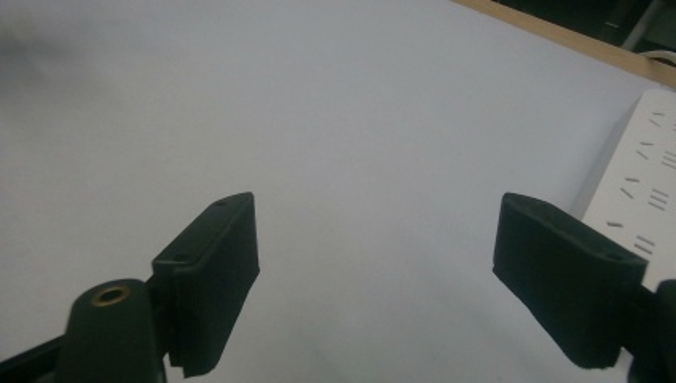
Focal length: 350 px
distance from camera to pixel (491,209) in cm? Number only.

21.9

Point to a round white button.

Not visible

Give a pixel on the power strip, and its distance along the optical axis in cm.

(646,192), 18.8 centimeters

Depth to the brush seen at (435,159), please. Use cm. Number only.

Not in view

